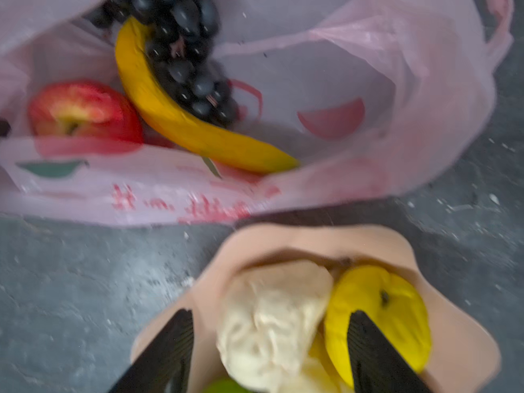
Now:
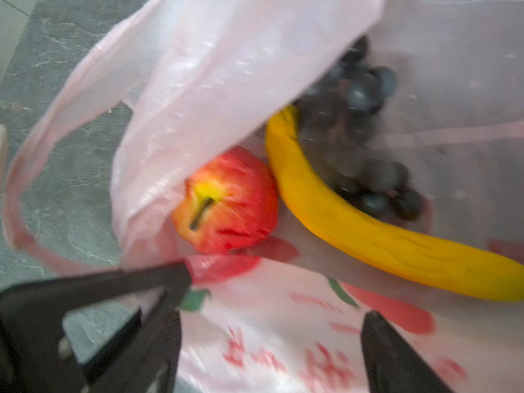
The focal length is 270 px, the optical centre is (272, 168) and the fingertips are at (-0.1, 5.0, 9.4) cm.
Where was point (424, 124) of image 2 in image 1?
[252, 36]
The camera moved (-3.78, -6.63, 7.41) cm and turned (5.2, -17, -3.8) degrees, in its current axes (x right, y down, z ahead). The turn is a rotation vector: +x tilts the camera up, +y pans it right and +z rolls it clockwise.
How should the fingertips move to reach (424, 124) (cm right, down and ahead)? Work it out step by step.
Same point in image 1: (252, 36)
Lens distortion: small
Corrected for the turn = (252, 36) rotated by (-5.2, 17, 3.8) degrees = (340, 64)
Parallax in x = 340 - 424 = -84 px
Pixels from centre = 340 - 272 = 68 px
Depth = (focal length · move right - pixels from centre · move ahead) / parallax = (270 · (-3.78) - 68 · 7.41) / (-84) = (-1020.6 - 503.88) / (-84) = -1524.48 / (-84) = 18.1 cm
Right of the camera = (x - centre x) · depth / focal length = (424 - 272) · 18.1 / 270 = 10.2 cm
Down from the camera = (y - centre y) · depth / focal length = (124 - 168) · 18.1 / 270 = -2.9 cm
From the fingertips = (right, down, depth) - fingertips = (10.2, -2.9, 18.1) - (-0.1, 5.0, 9.4) = (10.3, -7.9, 8.7) cm
Between the fingers? no
